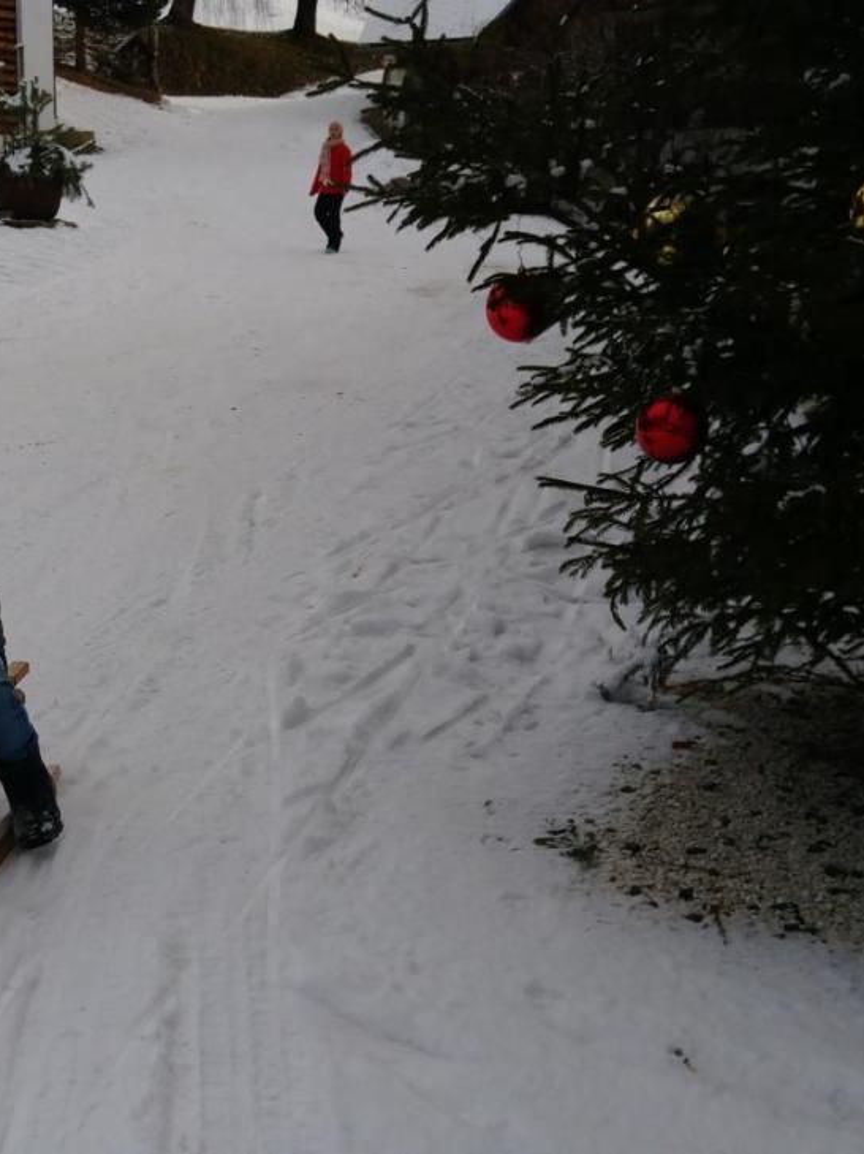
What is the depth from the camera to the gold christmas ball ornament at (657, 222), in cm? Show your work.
Edges: (677, 195), (663, 264)
Actual span parallel to the image plane ≈ 17.7 cm
Apparent span = √((677 - 663)² + (264 - 195)²) = 70 px
Focal length ≈ 1430 px
Depth = focal length · actual span / apparent span = 1430 · 17.7 / 70 = 361.6 cm
